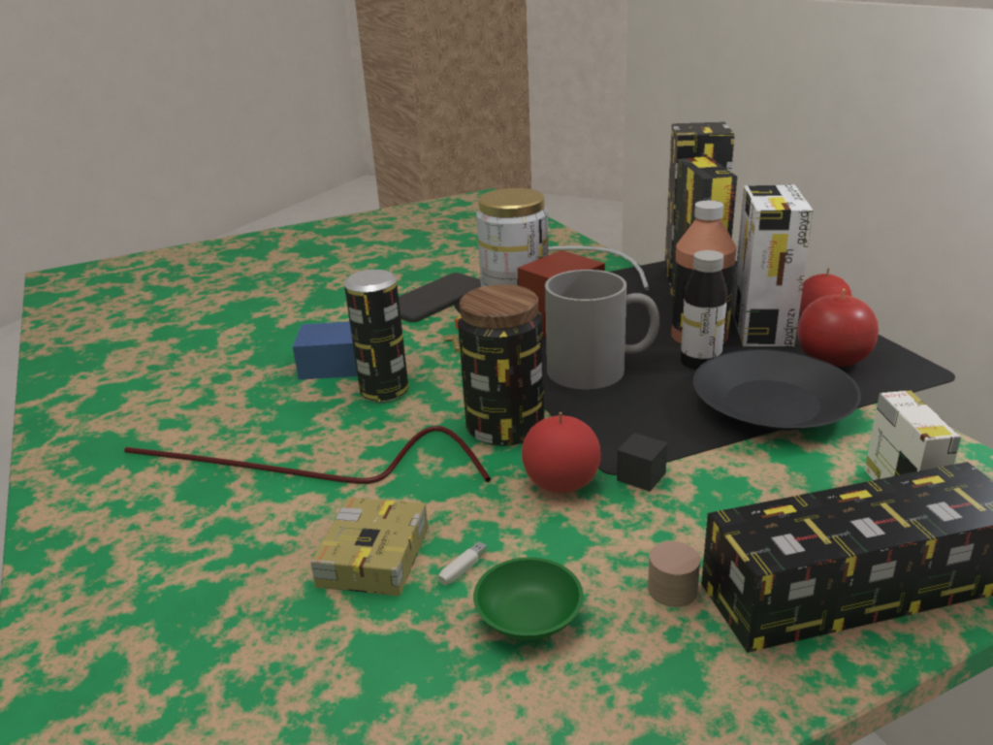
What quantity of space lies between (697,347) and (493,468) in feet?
0.92

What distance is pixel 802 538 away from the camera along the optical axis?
0.55 metres

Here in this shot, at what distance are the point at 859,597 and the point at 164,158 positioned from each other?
379.5 cm

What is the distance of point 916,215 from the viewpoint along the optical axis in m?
1.11

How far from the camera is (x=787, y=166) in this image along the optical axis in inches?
51.22

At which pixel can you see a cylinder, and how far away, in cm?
[673, 573], 58.1 cm

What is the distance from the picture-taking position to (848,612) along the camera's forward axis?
56.0cm

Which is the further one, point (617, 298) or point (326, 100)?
point (326, 100)

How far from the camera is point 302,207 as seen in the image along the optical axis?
14.690 feet

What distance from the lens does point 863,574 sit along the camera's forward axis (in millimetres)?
546

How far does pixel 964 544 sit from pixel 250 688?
48.9 cm

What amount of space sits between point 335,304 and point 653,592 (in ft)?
2.19

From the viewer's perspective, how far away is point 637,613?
59.2 centimetres

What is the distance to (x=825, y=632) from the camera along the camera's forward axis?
564 millimetres

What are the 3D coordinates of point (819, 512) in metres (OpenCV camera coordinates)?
(0.226, 0.098, 0.575)

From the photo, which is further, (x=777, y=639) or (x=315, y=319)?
(x=315, y=319)

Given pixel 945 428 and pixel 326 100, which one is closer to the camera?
pixel 945 428

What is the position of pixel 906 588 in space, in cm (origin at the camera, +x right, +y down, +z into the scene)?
(28.0, 14.7, 56.2)
